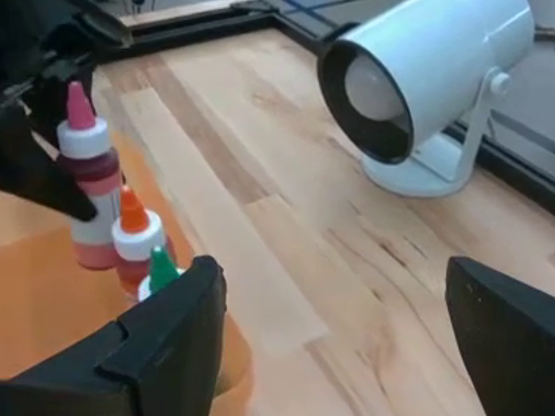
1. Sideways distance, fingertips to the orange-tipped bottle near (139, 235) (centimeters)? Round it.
Left by 9 centimeters
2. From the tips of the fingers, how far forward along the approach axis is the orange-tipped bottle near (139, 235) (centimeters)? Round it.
14 centimeters
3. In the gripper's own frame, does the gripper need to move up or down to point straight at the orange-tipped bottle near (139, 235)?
Down
